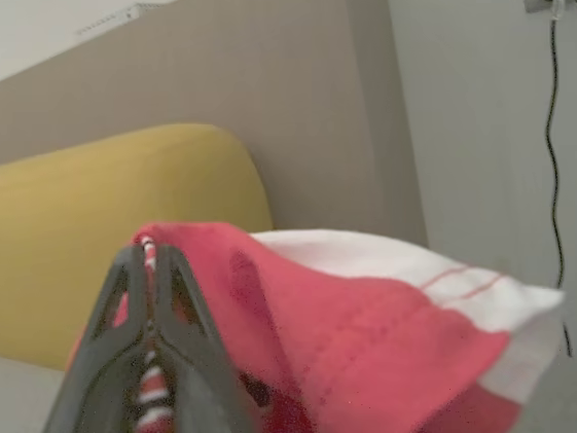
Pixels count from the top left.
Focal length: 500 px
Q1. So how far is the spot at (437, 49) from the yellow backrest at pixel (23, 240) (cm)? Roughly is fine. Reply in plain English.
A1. From the spot at (437, 49) to the yellow backrest at pixel (23, 240) it is 83 cm.

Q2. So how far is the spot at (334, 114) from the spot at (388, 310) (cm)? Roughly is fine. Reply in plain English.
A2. From the spot at (334, 114) to the spot at (388, 310) it is 78 cm.

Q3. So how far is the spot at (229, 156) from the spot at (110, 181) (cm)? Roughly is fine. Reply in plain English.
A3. From the spot at (229, 156) to the spot at (110, 181) it is 21 cm.

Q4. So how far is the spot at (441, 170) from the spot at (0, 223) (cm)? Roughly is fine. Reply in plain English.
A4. From the spot at (441, 170) to the spot at (0, 223) it is 85 cm.

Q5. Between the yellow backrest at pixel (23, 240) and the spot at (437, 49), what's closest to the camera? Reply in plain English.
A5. Of the yellow backrest at pixel (23, 240) and the spot at (437, 49), the shallower in depth is the yellow backrest at pixel (23, 240).

